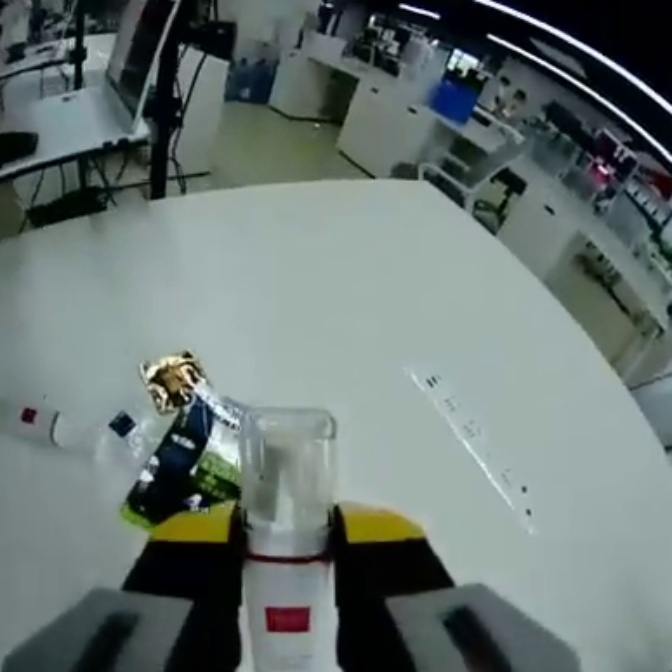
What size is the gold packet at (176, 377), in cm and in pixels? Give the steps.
Real size ≈ 6.3 cm
Edge pixels: (148, 392), (200, 366)
Size in the image = √((200 − 148)² + (392 − 366)²) = 58 px
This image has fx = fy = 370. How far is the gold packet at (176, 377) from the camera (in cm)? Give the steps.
Depth = focal length × real size / size in the image = 370 × 6.3 / 58 = 40.2 cm
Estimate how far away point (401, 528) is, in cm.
8.4
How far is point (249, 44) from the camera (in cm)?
281.2
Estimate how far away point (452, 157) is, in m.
2.03
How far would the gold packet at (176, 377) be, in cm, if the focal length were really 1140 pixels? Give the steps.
Depth = focal length × real size / size in the image = 1140 × 6.3 / 58 = 123.8 cm
